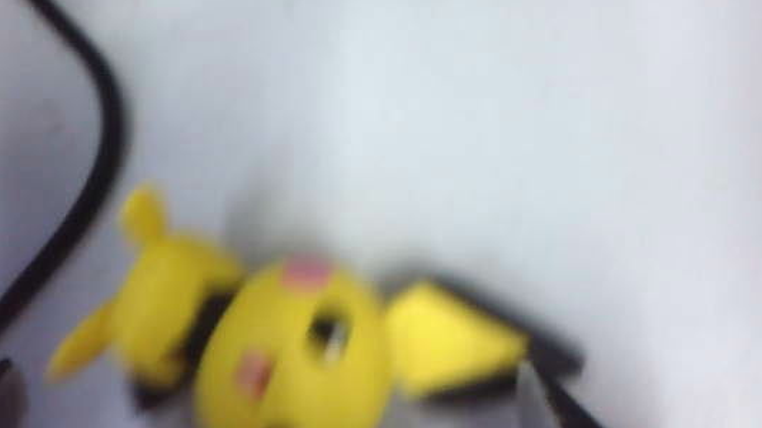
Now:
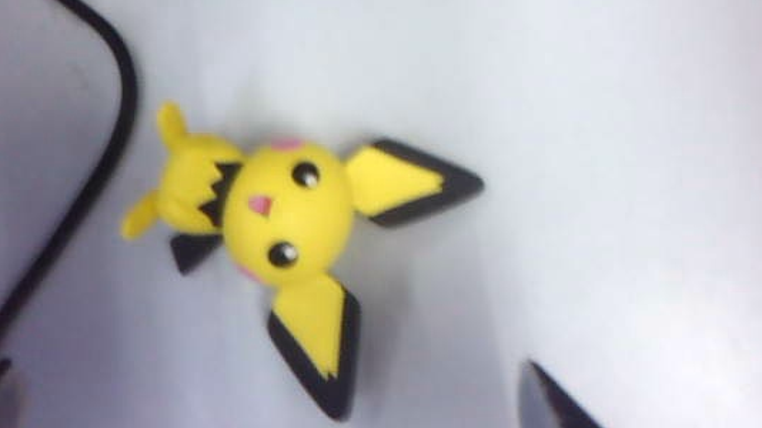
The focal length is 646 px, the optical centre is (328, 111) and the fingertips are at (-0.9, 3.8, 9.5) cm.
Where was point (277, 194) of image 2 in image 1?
[280, 356]
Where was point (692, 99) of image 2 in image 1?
out of view
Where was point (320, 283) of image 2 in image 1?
out of view
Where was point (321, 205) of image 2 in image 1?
[343, 379]
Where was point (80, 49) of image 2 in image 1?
[61, 81]
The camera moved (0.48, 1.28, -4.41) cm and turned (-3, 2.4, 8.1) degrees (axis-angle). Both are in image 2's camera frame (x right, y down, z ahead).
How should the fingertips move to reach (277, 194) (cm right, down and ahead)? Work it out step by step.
Same point in image 1: (280, 356)
Lens distortion: small
With the camera's turn undone = (280, 356) rotated by (3, -2.4, -8.1) degrees = (286, 325)
Disparity in y = 325 - 194 = 131 px
Pixels from centre = 325 - 111 = 214 px
Depth = (focal length * move down - pixels from centre * move ahead) / disparity = (646 * 1.28 - 214 * (-4.41)) / 131 = (826.88 - (-943.74)) / 131 = 1770.62 / 131 = 13.5 cm
Right of the camera = (x - centre x) * depth / focal length = (277 - 328) * 13.5 / 646 = -1.1 cm
Down from the camera = (y - centre y) * depth / focal length = (194 - 111) * 13.5 / 646 = 1.7 cm
From the fingertips = (right, down, depth) - fingertips = (-1.1, 1.7, 13.5) - (-0.9, 3.8, 9.5) = (-0.2, -2.1, 4.0) cm
Between the fingers? no
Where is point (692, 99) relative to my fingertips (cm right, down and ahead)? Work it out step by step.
Same point in image 1: out of view, so can't triangulate
Depth by eye ≈ 15.3 cm
Right of the camera = (x - centre x) * depth / focal length = (692 - 328) * 15.3 / 646 = 8.6 cm
Down from the camera = (y - centre y) * depth / focal length = (99 - 111) * 15.3 / 646 = -0.3 cm
From the fingertips = (right, down, depth) - fingertips = (8.6, -0.3, 15.3) - (-0.9, 3.8, 9.5) = (9.5, -4.1, 5.8) cm
Between the fingers? no
